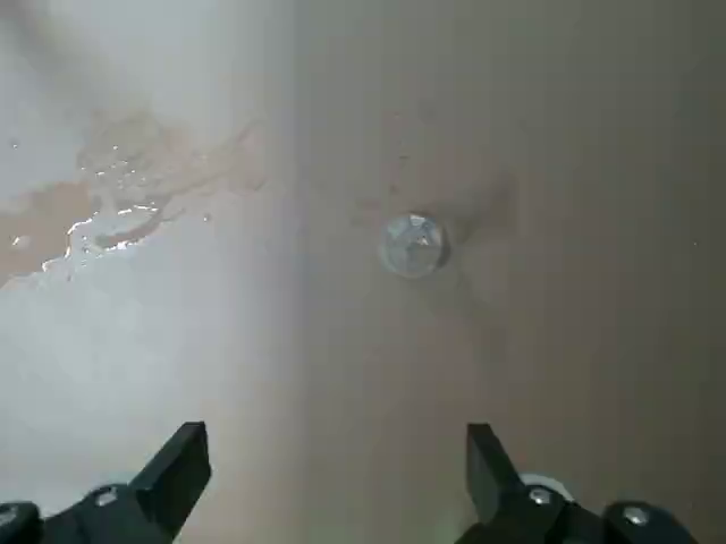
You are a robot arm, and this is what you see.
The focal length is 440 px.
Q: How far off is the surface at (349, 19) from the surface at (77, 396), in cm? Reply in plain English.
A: roughly 65.3 cm
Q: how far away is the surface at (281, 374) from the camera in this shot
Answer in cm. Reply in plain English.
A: About 62.7 cm.
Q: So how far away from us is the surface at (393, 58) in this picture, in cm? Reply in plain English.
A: Its depth is about 57.1 cm.
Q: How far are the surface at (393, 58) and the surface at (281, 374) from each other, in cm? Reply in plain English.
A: roughly 45.7 cm
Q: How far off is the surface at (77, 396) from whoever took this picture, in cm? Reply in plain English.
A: Looks like 63.9 cm.
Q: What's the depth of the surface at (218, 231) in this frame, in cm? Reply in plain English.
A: Approximately 60.5 cm.
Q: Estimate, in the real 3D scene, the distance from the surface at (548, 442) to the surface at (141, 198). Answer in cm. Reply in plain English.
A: Around 67.0 cm, point to point.
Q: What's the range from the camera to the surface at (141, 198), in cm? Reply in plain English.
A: Looks like 60.2 cm.
